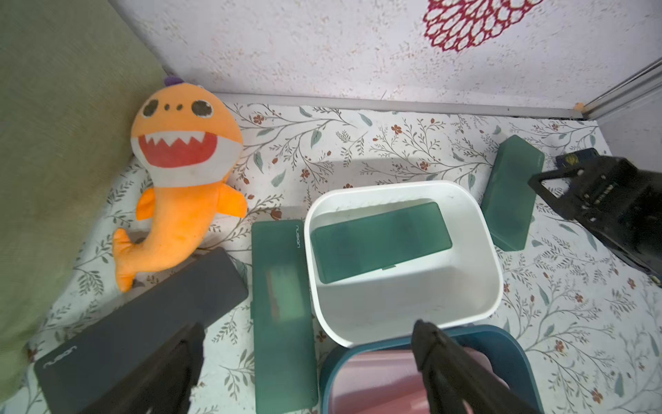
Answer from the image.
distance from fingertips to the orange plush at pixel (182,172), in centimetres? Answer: 21.1 centimetres
